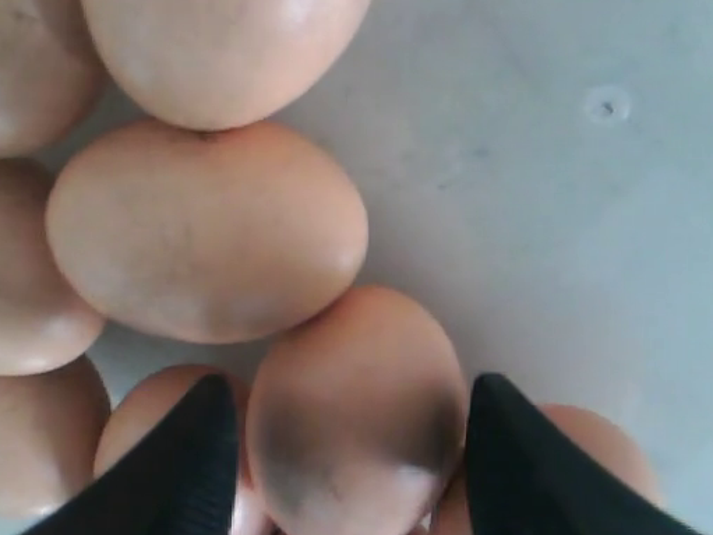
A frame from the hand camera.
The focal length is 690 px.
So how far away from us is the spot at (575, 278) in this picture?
14.5 cm
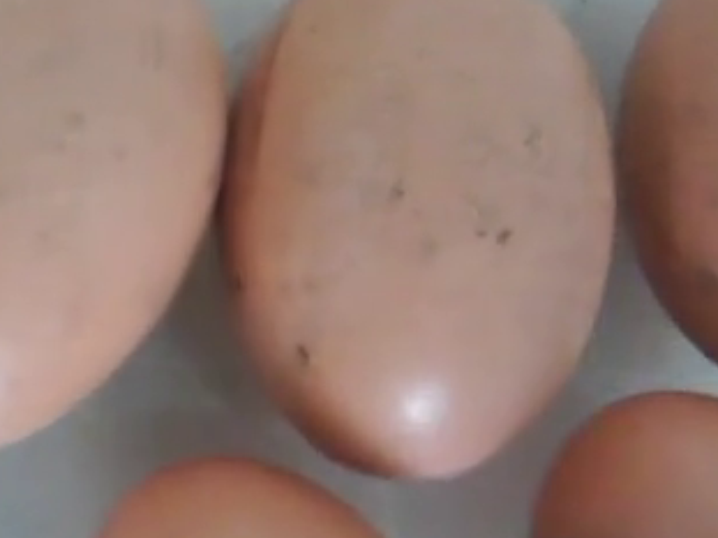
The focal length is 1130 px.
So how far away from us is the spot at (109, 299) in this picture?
9.6 cm
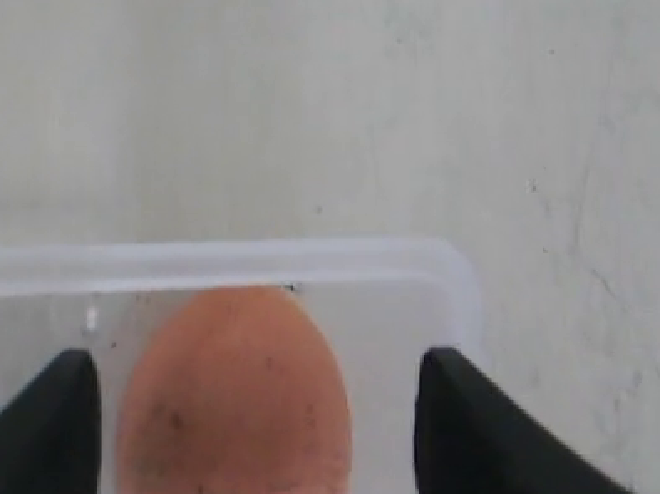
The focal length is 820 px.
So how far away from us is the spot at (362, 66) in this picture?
19.0 cm
